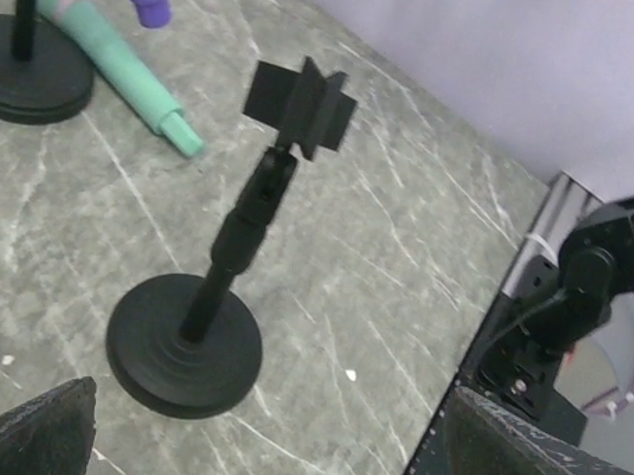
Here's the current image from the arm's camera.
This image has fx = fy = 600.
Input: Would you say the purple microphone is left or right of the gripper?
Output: Left.
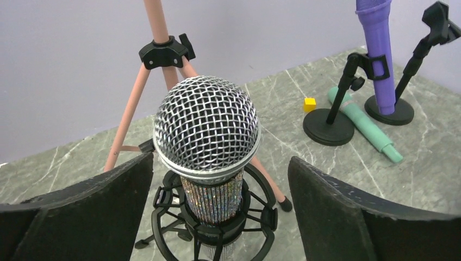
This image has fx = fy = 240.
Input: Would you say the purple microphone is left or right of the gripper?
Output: Right.
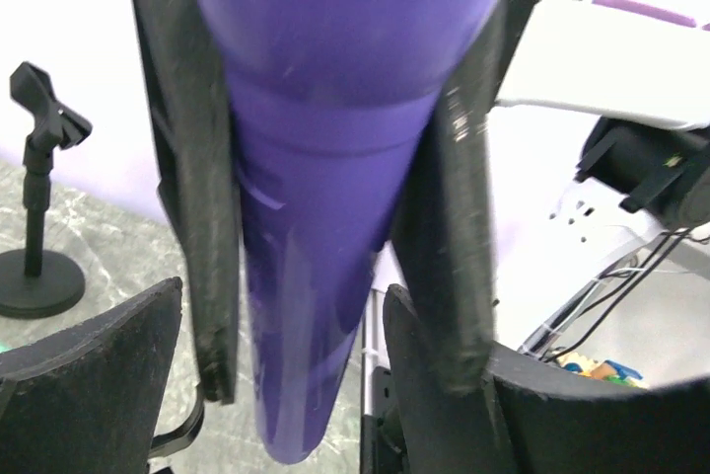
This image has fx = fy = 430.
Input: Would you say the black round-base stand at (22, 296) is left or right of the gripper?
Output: Left.
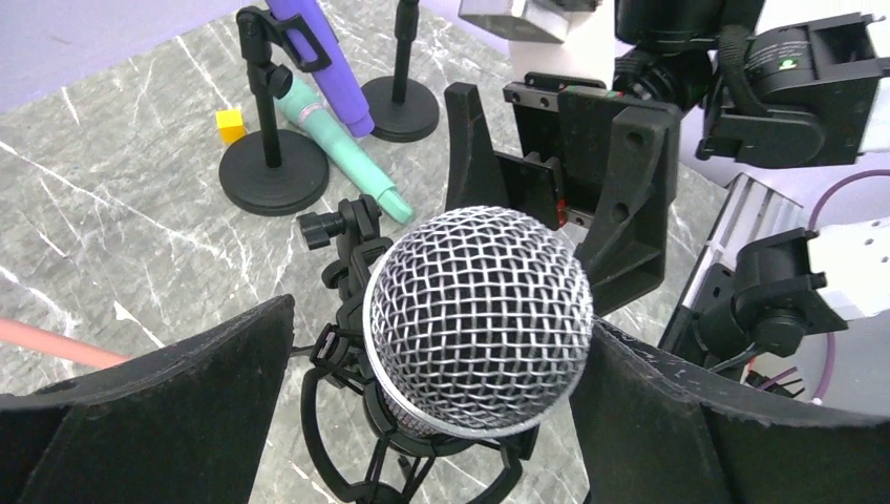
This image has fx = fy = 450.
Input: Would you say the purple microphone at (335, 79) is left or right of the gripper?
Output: Left.
